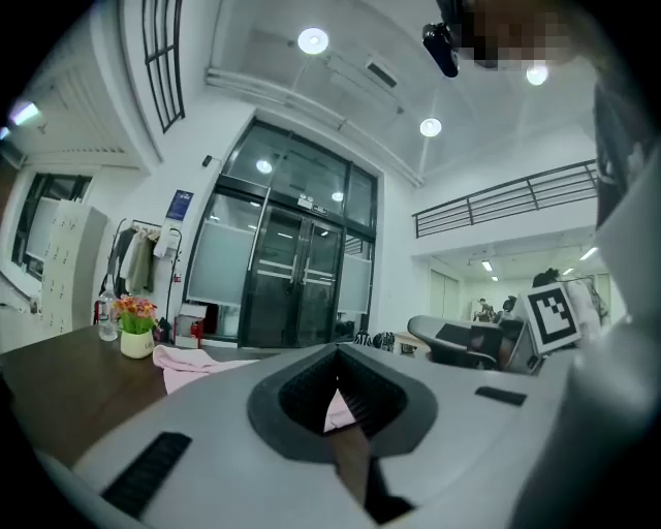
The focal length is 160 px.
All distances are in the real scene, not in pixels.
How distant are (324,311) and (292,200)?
84.76 inches

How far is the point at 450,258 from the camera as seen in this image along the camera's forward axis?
4351 millimetres

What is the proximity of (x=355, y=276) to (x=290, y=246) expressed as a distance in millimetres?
1535

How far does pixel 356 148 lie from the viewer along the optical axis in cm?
336.7

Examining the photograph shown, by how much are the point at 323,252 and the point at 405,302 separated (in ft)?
7.928

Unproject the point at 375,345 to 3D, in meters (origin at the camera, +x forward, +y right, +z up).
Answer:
(2.778, 0.817, -1.536)

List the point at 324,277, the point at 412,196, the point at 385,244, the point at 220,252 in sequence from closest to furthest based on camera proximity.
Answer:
the point at 220,252 → the point at 324,277 → the point at 385,244 → the point at 412,196

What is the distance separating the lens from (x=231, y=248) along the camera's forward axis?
223.1 cm

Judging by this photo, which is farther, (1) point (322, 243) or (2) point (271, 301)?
(1) point (322, 243)

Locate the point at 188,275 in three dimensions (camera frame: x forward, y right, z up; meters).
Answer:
(1.832, -2.148, -0.135)

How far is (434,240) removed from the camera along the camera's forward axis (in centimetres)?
349.6

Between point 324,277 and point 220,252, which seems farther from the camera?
point 324,277

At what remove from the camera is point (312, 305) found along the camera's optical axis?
2.791 metres

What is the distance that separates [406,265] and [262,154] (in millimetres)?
4170

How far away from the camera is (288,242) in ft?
8.784

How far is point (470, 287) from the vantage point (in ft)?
18.463

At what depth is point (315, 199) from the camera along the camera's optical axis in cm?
309.7
